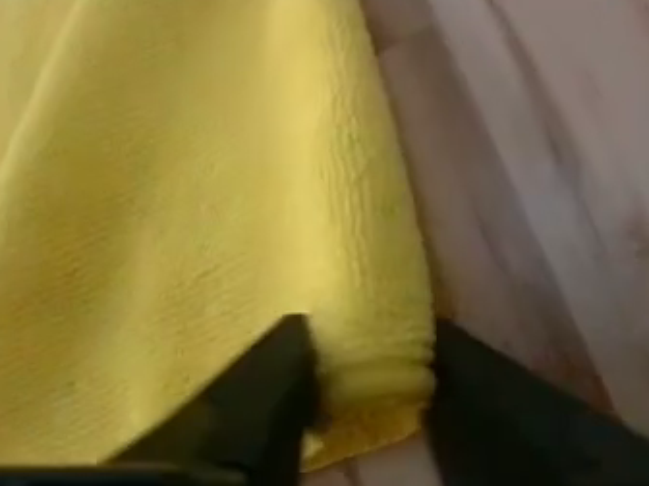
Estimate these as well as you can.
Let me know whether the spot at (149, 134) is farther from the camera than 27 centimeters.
No
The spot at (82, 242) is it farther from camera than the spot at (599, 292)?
Yes
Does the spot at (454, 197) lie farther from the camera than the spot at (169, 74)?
No
